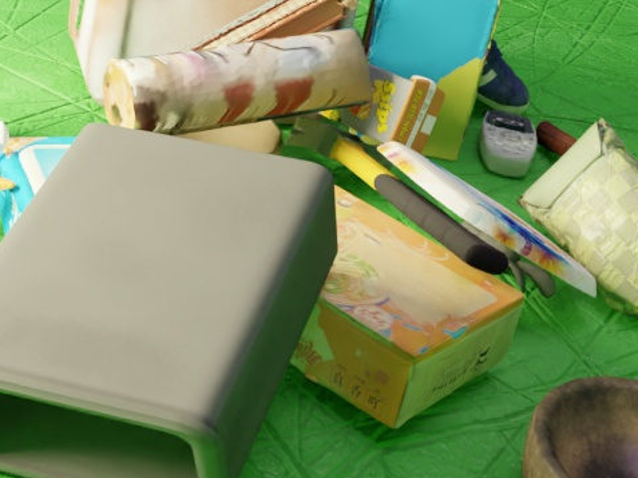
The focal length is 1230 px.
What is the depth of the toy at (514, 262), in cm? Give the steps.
Edge pixels: (461, 221), (555, 282)
Real size across the line of sight ≈ 9.9 cm
Apparent size = √((555 − 461)² + (282 − 221)²) = 112 px
Distance from the camera = focal length × real size ÷ apparent size = 1230 × 9.9 ÷ 112 = 108.7 cm
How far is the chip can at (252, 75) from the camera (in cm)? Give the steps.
Edge pixels: (101, 101), (369, 65)
Real size across the line of sight ≈ 23.1 cm
Apparent size = √((369 − 101)² + (101 − 65)²) = 270 px
Distance from the camera = focal length × real size ÷ apparent size = 1230 × 23.1 ÷ 270 = 105.2 cm
